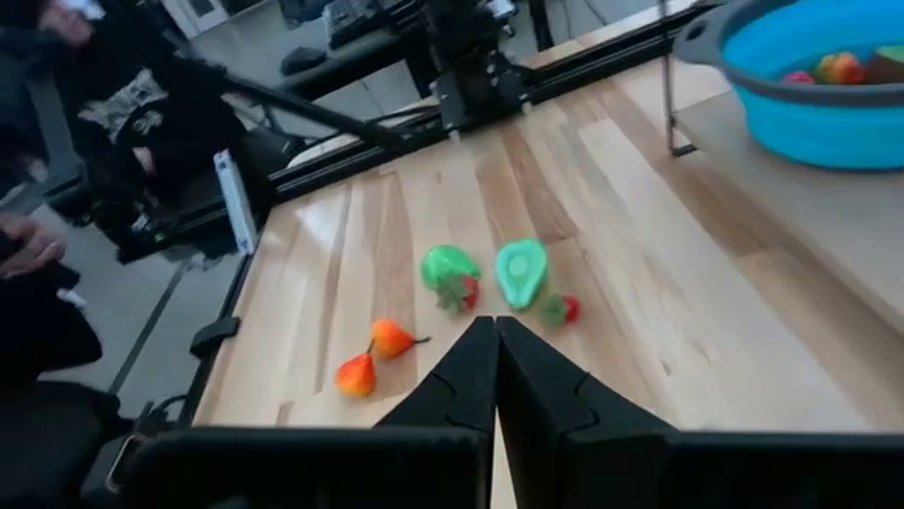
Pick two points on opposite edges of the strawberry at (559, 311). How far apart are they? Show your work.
Real size ≈ 3.0 cm
Opposite edges: (541, 311), (579, 311)
Size in pixels = 579 - 541 = 38 px
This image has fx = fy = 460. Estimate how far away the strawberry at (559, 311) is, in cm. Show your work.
Depth = focal length * real size / size in pixels = 460 * 3.0 / 38 = 36.3 cm
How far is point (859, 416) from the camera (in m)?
0.25
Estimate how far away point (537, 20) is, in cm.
146.1
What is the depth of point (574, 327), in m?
0.36
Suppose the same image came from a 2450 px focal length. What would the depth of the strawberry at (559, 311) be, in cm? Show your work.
Depth = focal length * real size / size in pixels = 2450 * 3.0 / 38 = 193.4 cm
